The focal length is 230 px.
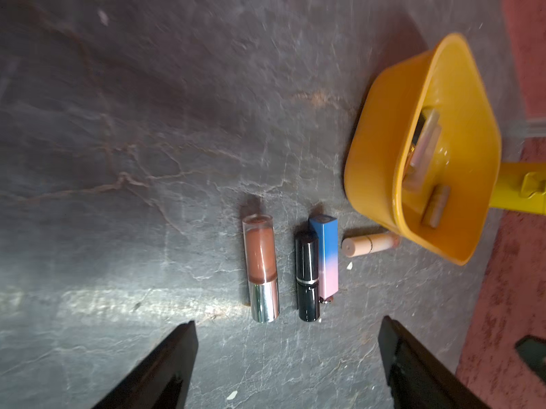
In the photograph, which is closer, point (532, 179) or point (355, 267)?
point (355, 267)

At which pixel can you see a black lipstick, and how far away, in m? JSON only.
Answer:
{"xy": [306, 275], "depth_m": 0.196}

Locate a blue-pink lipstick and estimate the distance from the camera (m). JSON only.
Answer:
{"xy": [327, 255], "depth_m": 0.202}

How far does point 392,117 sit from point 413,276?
0.275 metres

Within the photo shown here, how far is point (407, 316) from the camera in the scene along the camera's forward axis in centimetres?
36.1

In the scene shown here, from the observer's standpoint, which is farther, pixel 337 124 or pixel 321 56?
pixel 337 124

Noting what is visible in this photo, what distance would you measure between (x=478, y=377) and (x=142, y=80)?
36.93 inches

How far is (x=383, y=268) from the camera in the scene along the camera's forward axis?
11.64 inches

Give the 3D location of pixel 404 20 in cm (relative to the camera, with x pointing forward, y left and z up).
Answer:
(23.8, -14.3, 18.6)

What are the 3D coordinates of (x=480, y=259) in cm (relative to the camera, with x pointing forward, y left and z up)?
(54.7, -52.9, -13.1)

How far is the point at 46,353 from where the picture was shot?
0.127 m

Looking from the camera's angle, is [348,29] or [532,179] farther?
[532,179]

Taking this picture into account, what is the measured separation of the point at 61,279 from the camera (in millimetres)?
125

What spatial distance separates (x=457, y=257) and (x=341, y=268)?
0.165m

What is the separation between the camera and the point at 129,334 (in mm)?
146

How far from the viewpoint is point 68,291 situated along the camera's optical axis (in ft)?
0.418

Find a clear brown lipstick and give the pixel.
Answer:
(260, 262)

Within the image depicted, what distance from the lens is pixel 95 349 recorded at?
138mm

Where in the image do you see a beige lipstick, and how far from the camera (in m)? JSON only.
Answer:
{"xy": [368, 245], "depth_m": 0.237}

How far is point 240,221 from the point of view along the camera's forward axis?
0.174 metres

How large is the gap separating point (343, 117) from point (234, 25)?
0.379 ft
